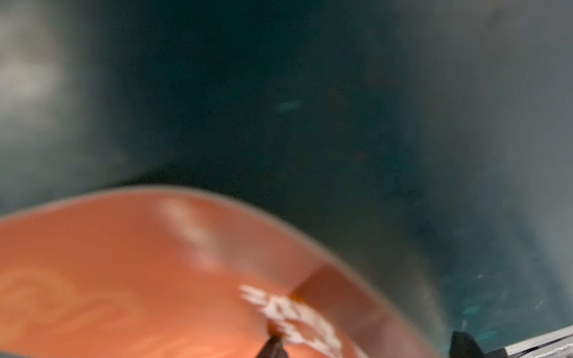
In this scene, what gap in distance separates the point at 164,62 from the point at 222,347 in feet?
0.257

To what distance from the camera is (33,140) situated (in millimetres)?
48

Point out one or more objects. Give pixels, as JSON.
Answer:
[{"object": "orange postcard", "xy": [118, 284]}]

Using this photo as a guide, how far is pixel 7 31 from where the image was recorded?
1.50 inches

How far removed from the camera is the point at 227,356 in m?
0.107

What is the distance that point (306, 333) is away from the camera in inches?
3.55

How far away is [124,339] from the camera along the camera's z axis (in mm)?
88

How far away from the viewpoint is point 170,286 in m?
0.073

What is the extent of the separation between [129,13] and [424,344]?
6.5cm

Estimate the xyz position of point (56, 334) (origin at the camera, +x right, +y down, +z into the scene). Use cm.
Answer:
(-4.3, 2.7, 8.2)

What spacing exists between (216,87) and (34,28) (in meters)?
0.017

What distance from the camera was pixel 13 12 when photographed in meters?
0.037

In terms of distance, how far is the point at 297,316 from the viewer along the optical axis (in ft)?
0.279

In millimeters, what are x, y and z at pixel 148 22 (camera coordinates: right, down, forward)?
(-13, -15, 38)
